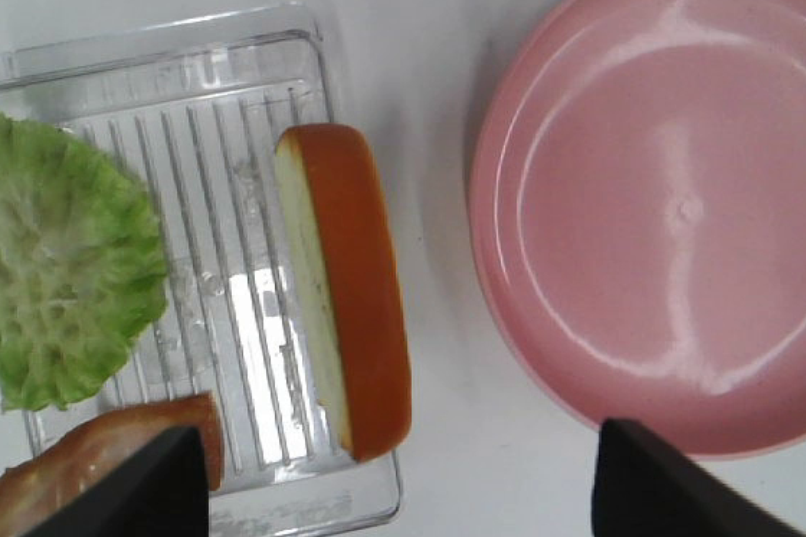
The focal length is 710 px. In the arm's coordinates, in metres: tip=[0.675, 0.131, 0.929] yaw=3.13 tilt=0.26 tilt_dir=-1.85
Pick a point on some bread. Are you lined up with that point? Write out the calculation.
Bread: at (350, 288)
Where the gripper would land: (374, 379)
Error right in the image: about -0.007 m
Error up in the image: about 0.024 m
Image right, in the arm's axes = (cos(yaw), sin(yaw)) = (cos(3.13), sin(3.13)) = (-1.000, 0.012)
Image up, in the arm's axes = (-sin(yaw), cos(yaw)) = (-0.012, -1.000)
Move = error right * image right + error up * image up = -0.007 * (-1.000, 0.012) + 0.024 * (-0.012, -1.000) = (0.007, -0.024) m
Target = tip + move = (0.675, 0.131) + (0.007, -0.024) = (0.682, 0.107) m
Distance to move = sqrt(0.007^2 + (-0.024)^2) = 0.025 m
Lined up (within 0.02 m)? 0.025 >= 0.02, so no
